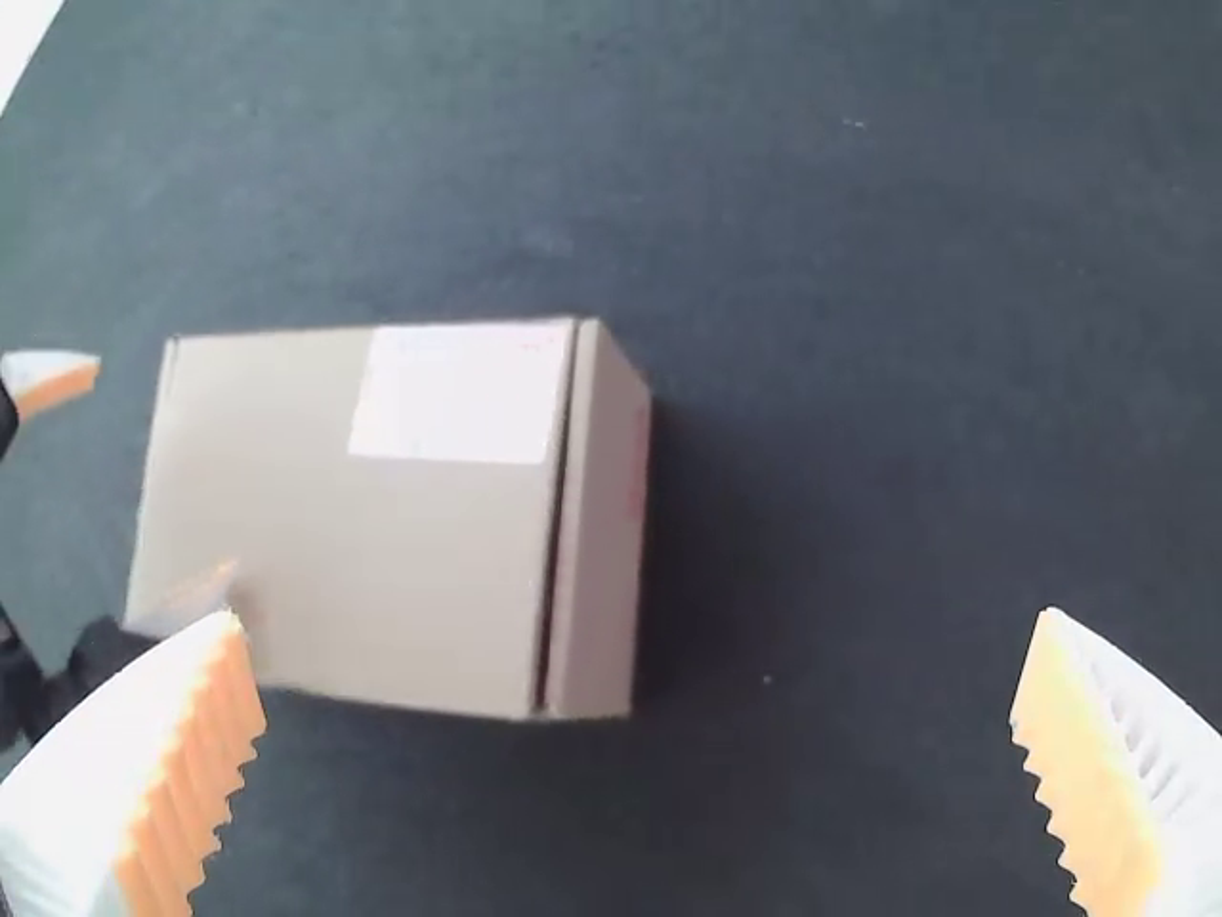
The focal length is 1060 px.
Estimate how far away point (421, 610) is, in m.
0.320
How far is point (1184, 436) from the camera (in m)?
0.365
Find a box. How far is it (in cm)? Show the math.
Location: (422, 491)
Endpoints: (374, 702), (402, 327)
Span in pixels = sqrt((402 - 374)^2 + (702 - 327)^2) = 376 px
True span ≈ 12.5 cm
Distance = focal length * true span / span in pixels = 1060 * 12.5 / 376 = 35.2 cm
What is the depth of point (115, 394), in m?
0.490
